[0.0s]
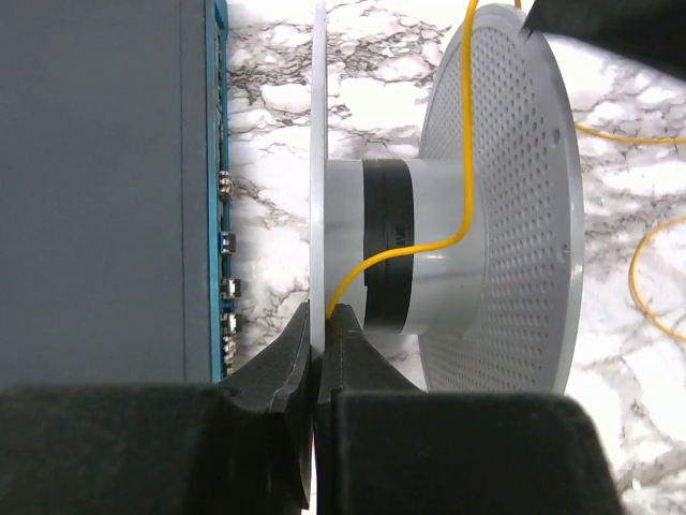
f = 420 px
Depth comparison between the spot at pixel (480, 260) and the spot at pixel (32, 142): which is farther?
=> spot at pixel (32, 142)
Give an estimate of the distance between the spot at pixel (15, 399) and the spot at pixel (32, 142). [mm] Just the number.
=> 296
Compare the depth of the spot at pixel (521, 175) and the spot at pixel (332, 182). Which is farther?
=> spot at pixel (332, 182)
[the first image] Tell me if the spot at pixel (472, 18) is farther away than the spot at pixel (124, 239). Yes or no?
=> No.
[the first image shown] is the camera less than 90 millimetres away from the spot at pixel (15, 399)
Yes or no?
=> Yes.
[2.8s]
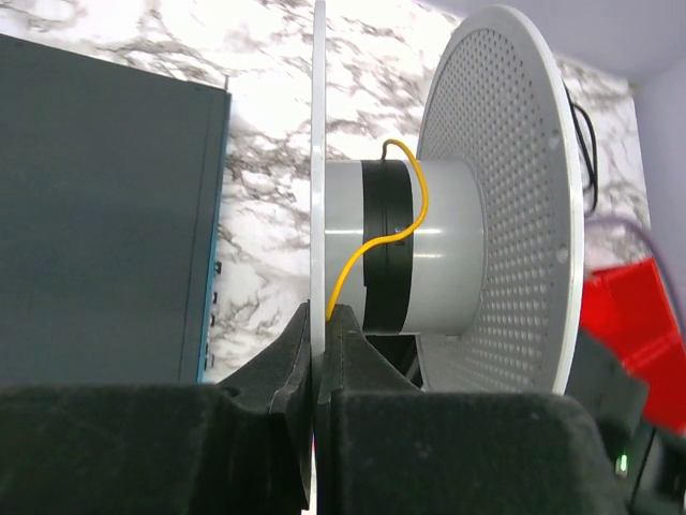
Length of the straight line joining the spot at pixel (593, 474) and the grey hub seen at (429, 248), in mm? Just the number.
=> 134
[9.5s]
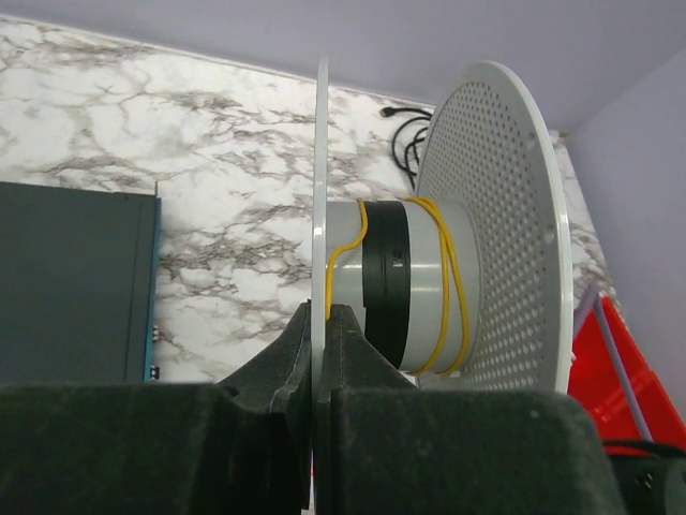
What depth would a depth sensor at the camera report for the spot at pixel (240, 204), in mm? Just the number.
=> 544
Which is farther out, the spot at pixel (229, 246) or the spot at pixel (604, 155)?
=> spot at pixel (604, 155)
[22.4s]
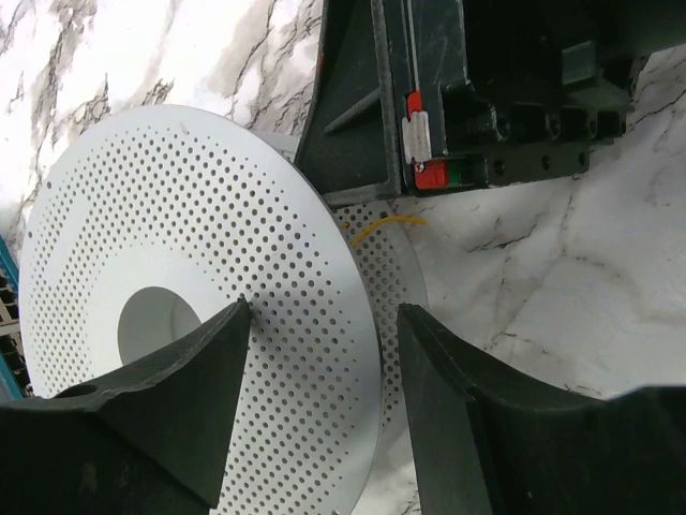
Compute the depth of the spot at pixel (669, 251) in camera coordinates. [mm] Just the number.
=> 153
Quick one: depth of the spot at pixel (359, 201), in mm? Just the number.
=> 114
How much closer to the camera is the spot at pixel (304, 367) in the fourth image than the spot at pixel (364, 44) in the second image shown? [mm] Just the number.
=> 442
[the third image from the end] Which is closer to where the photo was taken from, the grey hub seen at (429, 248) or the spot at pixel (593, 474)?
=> spot at pixel (593, 474)
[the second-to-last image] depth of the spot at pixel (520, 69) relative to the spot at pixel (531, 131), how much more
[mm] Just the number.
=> 592
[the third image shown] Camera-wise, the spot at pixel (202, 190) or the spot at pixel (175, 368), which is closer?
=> spot at pixel (175, 368)
